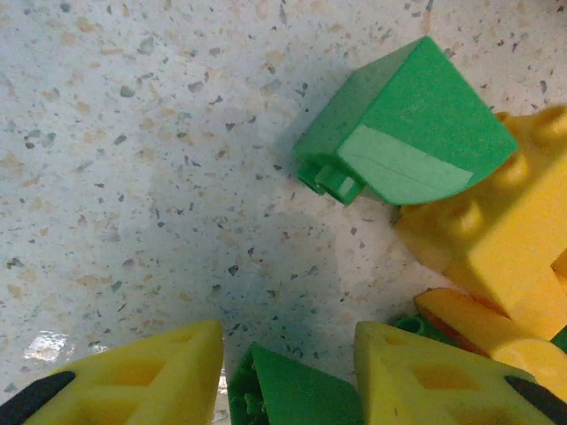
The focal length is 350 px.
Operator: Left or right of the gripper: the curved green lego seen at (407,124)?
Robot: Right.
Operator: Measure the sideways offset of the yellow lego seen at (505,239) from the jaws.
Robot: 1.9 inches right.
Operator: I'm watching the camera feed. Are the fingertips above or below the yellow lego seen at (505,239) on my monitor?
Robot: Below.
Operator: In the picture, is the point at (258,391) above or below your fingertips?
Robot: Below.
